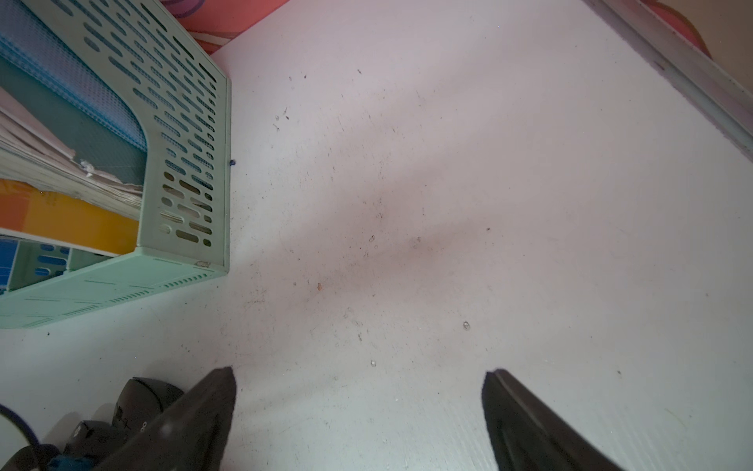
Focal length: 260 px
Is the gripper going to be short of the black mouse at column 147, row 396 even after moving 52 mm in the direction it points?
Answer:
Yes
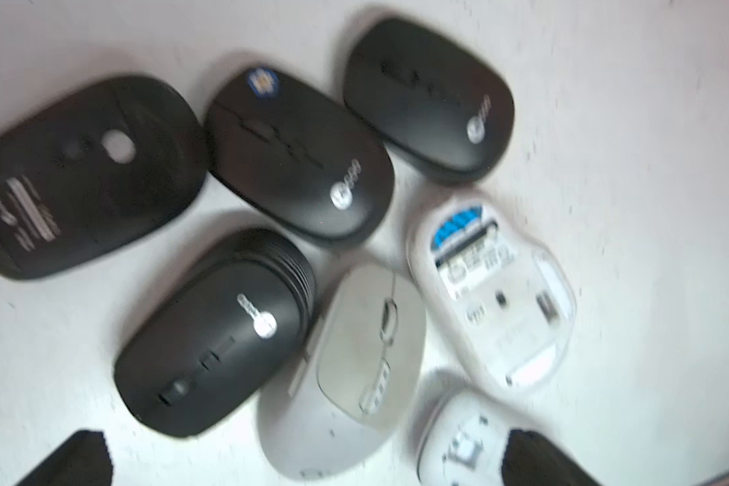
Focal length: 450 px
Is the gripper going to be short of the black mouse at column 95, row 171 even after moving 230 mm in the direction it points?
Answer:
No
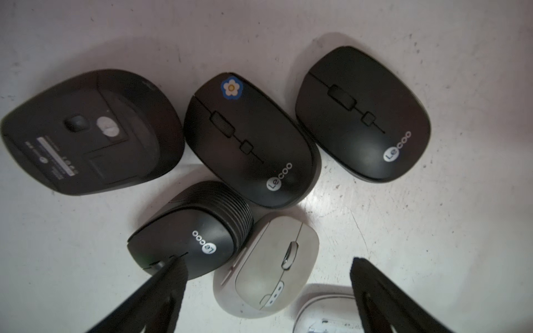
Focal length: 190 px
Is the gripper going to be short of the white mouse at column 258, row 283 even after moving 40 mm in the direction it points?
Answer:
No
